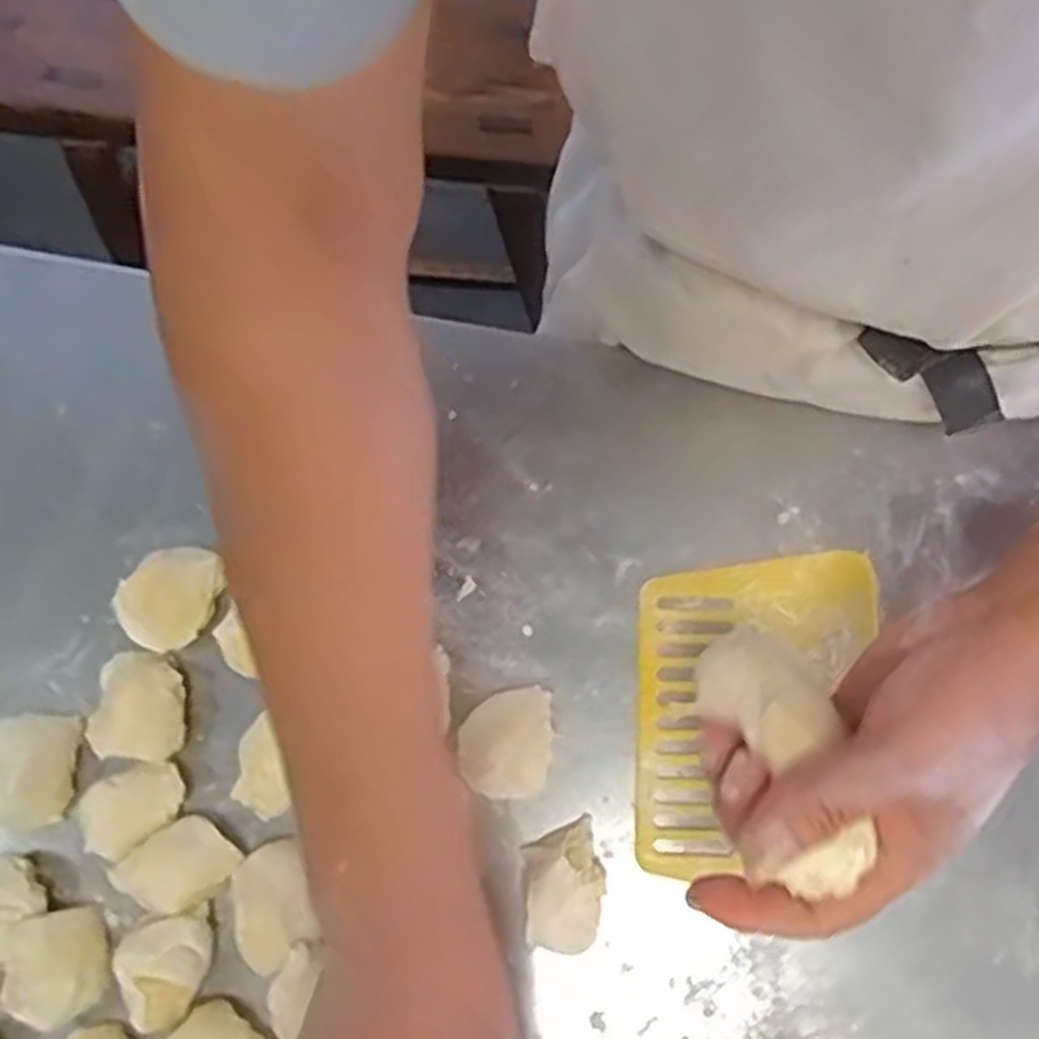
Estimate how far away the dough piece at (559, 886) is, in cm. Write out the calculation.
Edge pixels: (566, 825), (570, 957)
Actual size ≈ 6.1 cm
Apparent size = √((570 − 566)² + (957 − 825)²) = 132 px
Focal length ≈ 940 px
Depth = focal length × actual size ÷ apparent size = 940 × 6.1 ÷ 132 = 43.4 cm
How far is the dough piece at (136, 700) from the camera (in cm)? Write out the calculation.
Edge pixels: (136, 650), (136, 761)
Actual size ≈ 5.3 cm
Apparent size = 761 − 650 = 111 px
Depth = focal length × actual size ÷ apparent size = 940 × 5.3 ÷ 111 = 44.9 cm
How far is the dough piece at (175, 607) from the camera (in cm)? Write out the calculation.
Edge pixels: (113, 595), (221, 594)
Actual size ≈ 5.3 cm
Apparent size = √((221 − 113)² + (595 − 594)²) = 108 px
Depth = focal length × actual size ÷ apparent size = 940 × 5.3 ÷ 108 = 46.1 cm
